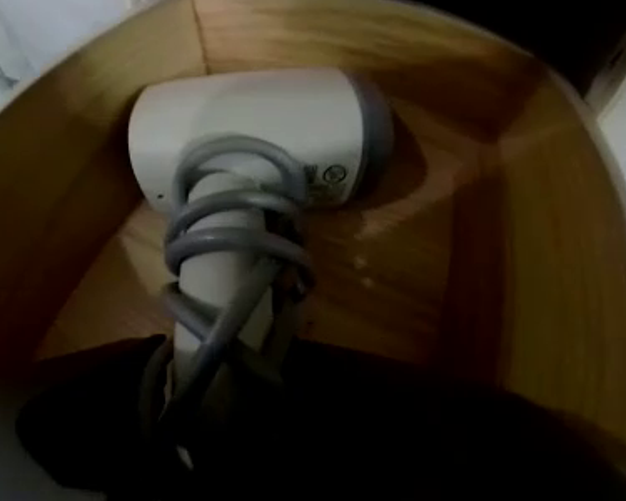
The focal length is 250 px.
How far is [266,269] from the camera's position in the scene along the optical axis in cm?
9.6

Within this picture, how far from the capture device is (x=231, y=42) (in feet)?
0.394

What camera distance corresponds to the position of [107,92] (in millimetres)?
76

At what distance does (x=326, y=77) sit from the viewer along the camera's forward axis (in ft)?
0.316

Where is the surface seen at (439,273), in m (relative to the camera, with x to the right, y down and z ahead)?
(0.072, 0.013, 0.147)

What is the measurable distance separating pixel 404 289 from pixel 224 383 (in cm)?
10.2

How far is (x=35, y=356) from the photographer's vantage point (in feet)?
0.276

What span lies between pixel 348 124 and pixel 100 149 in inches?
4.58

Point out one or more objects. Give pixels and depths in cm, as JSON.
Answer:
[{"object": "white hair dryer", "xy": [252, 144], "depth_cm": 10.1}, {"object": "open wooden drawer", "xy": [25, 201], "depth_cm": 5.7}]

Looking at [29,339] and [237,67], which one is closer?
[29,339]

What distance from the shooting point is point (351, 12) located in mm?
100

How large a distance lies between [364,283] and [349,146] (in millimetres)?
71

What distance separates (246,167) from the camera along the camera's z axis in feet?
0.340

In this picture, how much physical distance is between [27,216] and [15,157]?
28mm

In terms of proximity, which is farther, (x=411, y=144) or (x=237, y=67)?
(x=411, y=144)

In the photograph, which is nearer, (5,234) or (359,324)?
(5,234)

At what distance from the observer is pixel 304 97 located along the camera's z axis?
92 mm

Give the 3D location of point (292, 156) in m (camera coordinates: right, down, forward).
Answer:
(-0.008, -0.043, 0.111)
